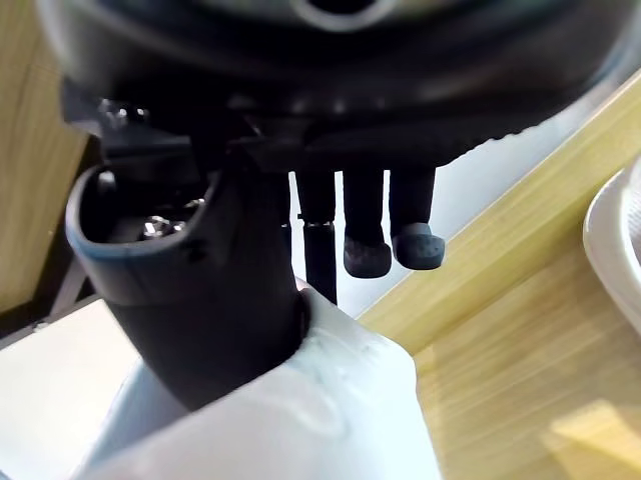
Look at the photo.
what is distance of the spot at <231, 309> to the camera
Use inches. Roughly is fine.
Its depth is about 2 in.
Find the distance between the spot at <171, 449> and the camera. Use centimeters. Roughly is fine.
About 5 cm from the camera.
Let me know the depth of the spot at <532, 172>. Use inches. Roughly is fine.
The spot at <532, 172> sits about 8 in away.
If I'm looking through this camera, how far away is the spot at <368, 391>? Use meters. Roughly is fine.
0.07 m from the camera.
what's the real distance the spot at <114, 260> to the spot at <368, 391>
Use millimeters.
Estimated: 54 mm.
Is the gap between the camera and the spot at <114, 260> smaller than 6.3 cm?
yes
